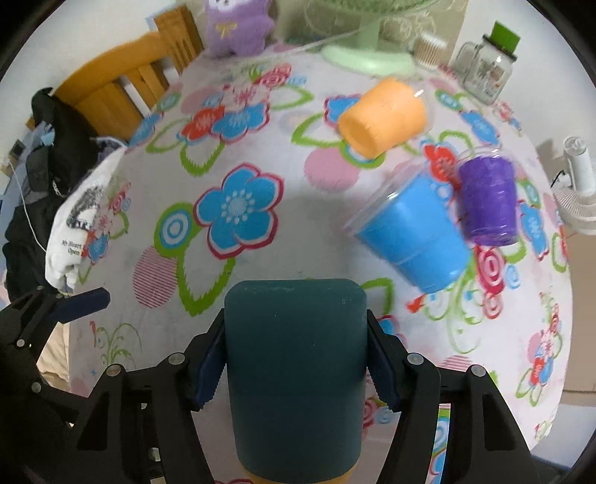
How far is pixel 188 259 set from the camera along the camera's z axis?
0.191 metres

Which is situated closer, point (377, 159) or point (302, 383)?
point (302, 383)

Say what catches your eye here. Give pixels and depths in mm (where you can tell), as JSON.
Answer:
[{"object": "purple plush toy", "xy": [237, 26]}, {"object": "dark teal cup", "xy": [294, 372], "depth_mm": 84}, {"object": "blue cup", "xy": [414, 233], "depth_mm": 128}, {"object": "white fan", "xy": [576, 185]}, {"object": "purple cup", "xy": [488, 201], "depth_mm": 142}, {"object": "orange cup", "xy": [384, 115], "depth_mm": 165}]

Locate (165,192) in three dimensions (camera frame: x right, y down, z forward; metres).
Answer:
(-0.143, -0.067, 0.216)

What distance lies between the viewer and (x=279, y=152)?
0.220m

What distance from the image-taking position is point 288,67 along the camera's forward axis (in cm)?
27.7

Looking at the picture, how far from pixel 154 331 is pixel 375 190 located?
0.805 feet

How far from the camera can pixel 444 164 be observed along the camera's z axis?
0.208 metres

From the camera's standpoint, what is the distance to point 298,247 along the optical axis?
0.189 m

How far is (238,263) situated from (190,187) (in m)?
0.102

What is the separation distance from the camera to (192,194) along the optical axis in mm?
212

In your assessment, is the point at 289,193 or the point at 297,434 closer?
the point at 297,434

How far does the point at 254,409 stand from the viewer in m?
0.081

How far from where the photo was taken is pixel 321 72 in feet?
0.879

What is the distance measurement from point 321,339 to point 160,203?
0.219 metres

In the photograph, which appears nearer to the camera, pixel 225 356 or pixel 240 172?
pixel 225 356

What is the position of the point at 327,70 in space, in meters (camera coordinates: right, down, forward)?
(0.049, -0.285, 0.269)

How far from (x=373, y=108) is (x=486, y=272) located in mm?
191
